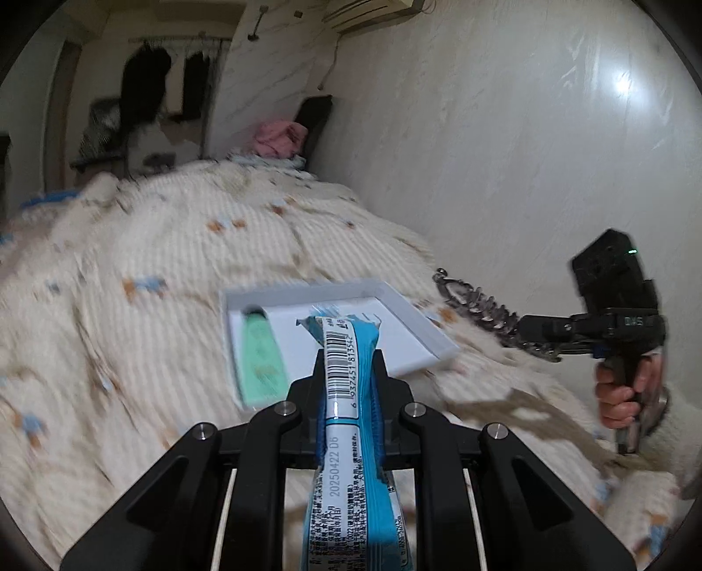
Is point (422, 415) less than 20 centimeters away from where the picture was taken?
Yes
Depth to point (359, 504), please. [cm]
About 6.3 centimeters
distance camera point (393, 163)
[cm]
About 100.8 centimeters
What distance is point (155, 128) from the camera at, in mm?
About 1584 millimeters
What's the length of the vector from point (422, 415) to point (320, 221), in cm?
About 52.0 centimeters
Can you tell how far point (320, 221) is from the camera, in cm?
About 55.5 centimeters
